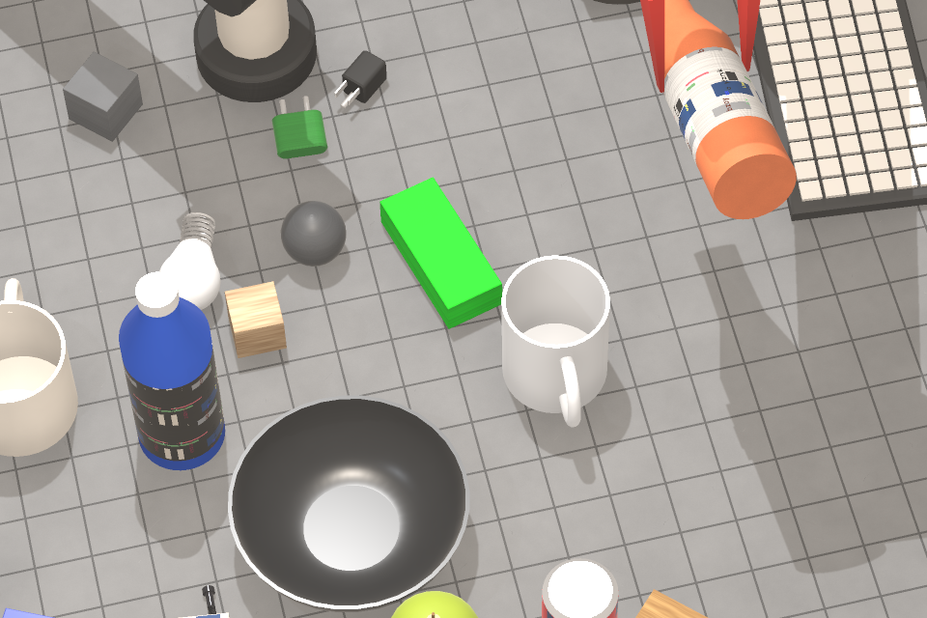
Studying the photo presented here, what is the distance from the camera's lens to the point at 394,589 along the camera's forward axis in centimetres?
247.8

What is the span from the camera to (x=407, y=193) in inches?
103.93

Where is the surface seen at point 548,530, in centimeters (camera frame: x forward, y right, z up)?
(251.9, 6.4, -16.5)

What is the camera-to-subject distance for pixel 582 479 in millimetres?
2541

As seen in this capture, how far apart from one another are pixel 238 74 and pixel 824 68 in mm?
470

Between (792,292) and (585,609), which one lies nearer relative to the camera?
(585,609)

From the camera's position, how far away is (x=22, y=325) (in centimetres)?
256.1

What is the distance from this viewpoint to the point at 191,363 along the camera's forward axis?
7.975 feet

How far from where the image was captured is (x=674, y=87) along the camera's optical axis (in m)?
2.373

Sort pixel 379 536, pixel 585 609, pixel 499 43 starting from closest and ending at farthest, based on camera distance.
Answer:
pixel 585 609
pixel 379 536
pixel 499 43

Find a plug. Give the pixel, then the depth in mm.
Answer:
(299, 132), 2691 mm

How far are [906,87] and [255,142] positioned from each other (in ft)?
1.717

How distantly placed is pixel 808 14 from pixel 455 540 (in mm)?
566

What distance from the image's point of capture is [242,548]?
246.2 centimetres

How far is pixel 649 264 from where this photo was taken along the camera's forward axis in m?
2.640

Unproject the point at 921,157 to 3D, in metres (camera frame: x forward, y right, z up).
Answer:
(2.667, 0.362, 0.119)

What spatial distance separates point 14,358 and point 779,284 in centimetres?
59.6

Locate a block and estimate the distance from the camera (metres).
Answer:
(102,96), 2.679 metres

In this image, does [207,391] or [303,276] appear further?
[303,276]
